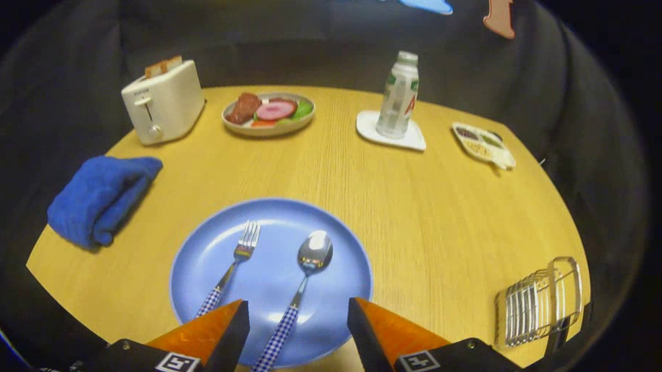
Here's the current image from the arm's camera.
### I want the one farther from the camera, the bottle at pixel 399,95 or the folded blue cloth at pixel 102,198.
Probably the bottle.

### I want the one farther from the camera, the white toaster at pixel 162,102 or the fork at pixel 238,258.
Probably the white toaster.

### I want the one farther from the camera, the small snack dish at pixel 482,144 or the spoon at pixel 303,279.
Probably the small snack dish.

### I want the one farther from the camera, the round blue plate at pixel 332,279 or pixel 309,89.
Probably pixel 309,89.

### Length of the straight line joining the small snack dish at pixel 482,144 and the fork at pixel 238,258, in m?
About 0.552 m, straight-line.

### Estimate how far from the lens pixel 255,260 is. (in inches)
Roughly 9.1 in.

